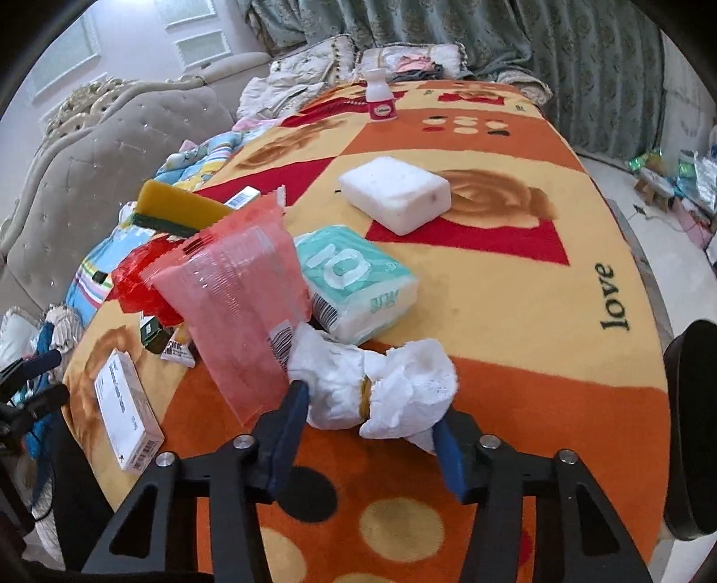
1. which one is more distant point [278, 449] or point [389, 314]
point [389, 314]
2. I'd like the distance from the camera to point [318, 284]. Report lengths in cm.
14.1
3. Is point [469, 350] farther from the camera than point [319, 379]? Return a boolean.
true
4. What's the depth of point [592, 271] in this frame? Report lengths in cm.
14.5
5. Distance of point [269, 301] from the lens? Report lengths in cm.
11.4
